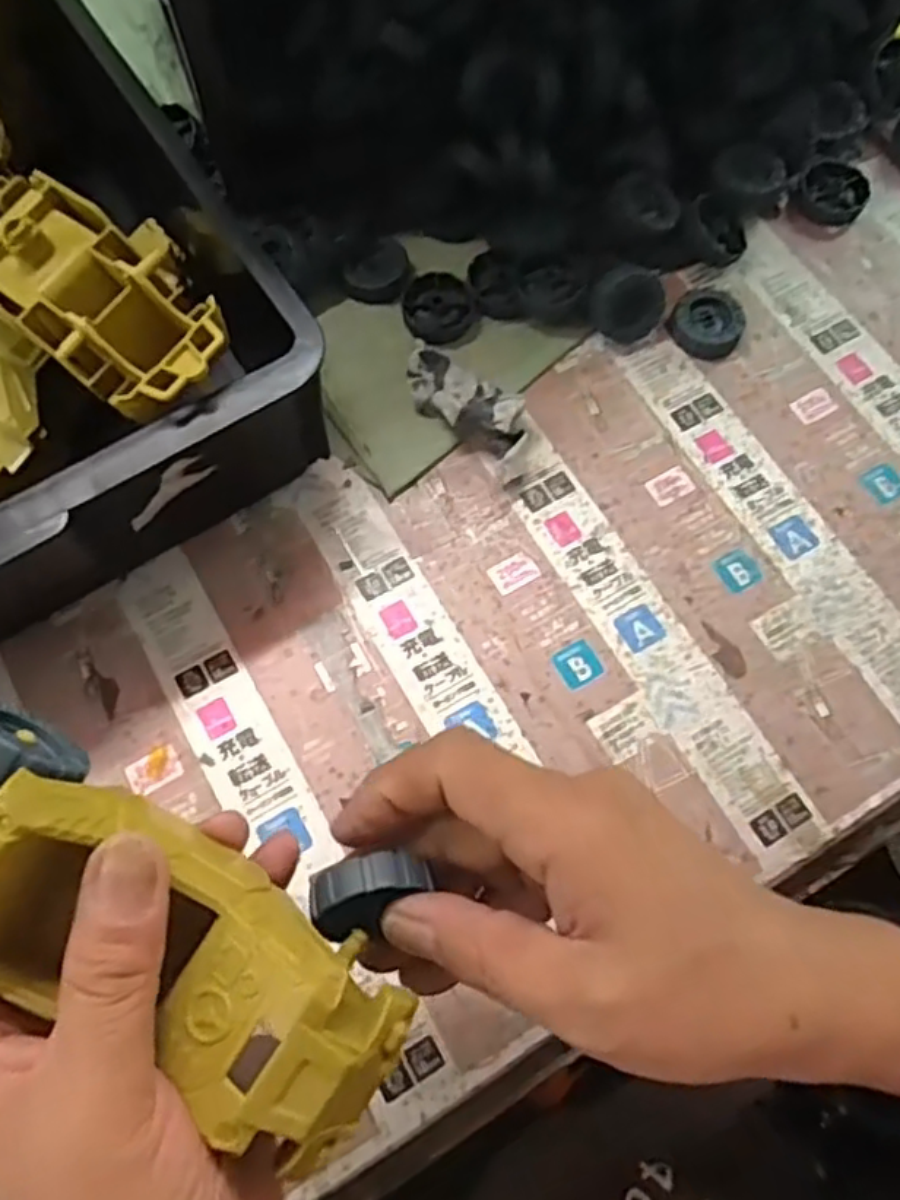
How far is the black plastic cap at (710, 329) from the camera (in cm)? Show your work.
Opposite edges: (664, 325), (746, 325)
Real span ≈ 4.5 cm
Span in pixels = 746 − 664 = 82 px
Focal length ≈ 860 px
Depth = focal length × real span / span in pixels = 860 × 4.5 / 82 = 47.2 cm
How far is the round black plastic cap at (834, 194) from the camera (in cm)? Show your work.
Opposite edges: (851, 164), (811, 223)
Real span ≈ 4.1 cm
Span in pixels = √((851 − 811)² + (223 − 164)²) = 71 px
Depth = focal length × real span / span in pixels = 860 × 4.1 / 71 = 49.7 cm
